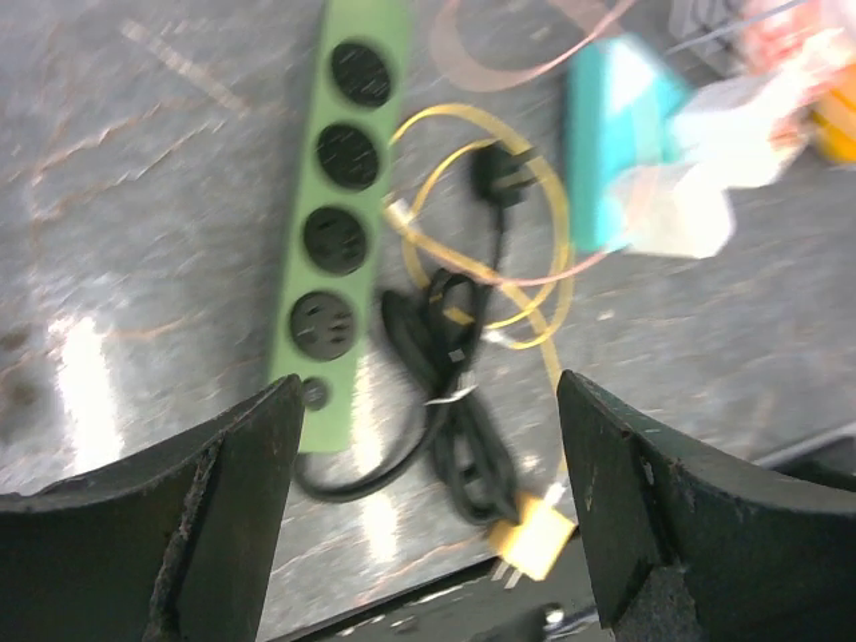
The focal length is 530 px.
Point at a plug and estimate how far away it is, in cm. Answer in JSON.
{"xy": [500, 177], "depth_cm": 31.9}
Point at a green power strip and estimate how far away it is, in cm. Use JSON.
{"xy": [364, 46], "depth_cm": 27.6}
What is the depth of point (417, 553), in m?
0.330
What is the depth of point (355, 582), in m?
0.312
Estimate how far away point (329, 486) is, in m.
0.304
